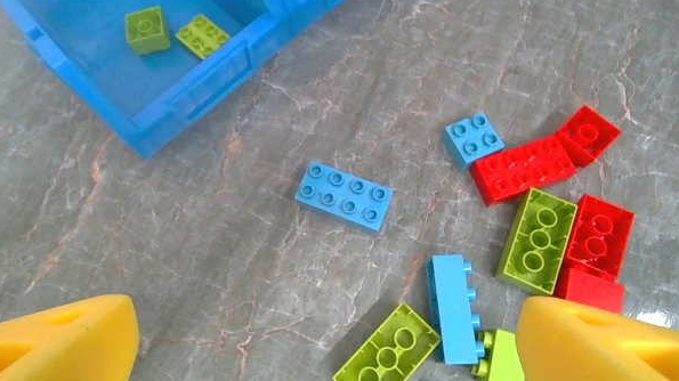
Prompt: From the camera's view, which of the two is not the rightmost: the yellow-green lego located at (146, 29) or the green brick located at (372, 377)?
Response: the yellow-green lego

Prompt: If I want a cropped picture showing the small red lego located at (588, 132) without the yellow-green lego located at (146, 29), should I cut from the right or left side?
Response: left

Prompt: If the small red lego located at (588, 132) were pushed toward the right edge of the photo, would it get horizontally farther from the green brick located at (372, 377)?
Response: yes

